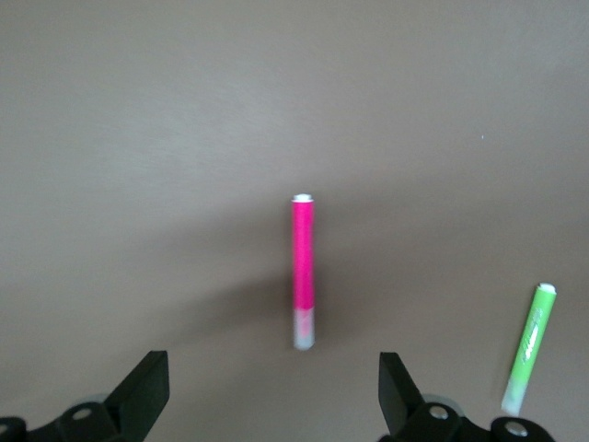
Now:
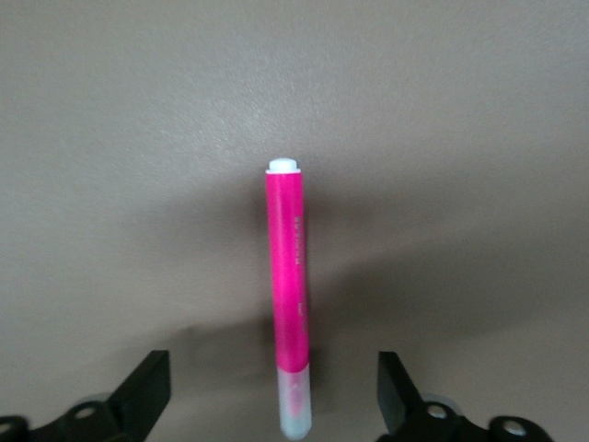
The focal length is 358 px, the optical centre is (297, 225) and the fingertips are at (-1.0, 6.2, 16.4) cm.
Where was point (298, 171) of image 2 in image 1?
[311, 200]
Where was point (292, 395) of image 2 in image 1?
[302, 324]
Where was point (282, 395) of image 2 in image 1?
[296, 323]
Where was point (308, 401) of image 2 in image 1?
[313, 328]
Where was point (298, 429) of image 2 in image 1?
[306, 343]
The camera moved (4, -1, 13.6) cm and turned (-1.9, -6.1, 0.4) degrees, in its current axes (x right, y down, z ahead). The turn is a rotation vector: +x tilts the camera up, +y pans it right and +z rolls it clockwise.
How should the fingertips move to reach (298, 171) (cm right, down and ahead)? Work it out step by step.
In image 1: (311, 200)
Lens distortion: small
Without the rotation = (311, 200) rotated by (1.9, 6.1, -0.4) degrees = (349, 187)
Parallax in x = 349 - 298 = 51 px
Pixels from centre = 349 - 297 = 52 px
Depth = (focal length × move right - pixels from centre × move ahead) / parallax = (358 × 4 - 52 × 13.6) / 51 = (1432 - 707.2) / 51 = 724.8 / 51 = 14.2 cm
Right of the camera = (x - centre x) × depth / focal length = (298 - 297) × 14.2 / 358 = 0.0 cm
Down from the camera = (y - centre y) × depth / focal length = (171 - 225) × 14.2 / 358 = -2.1 cm
Offset = (right, down, depth) - fingertips = (0.0, -2.1, 14.2) - (-1.0, 6.2, 16.4) = (1.0, -8.3, -2.2) cm
Between the fingers? no
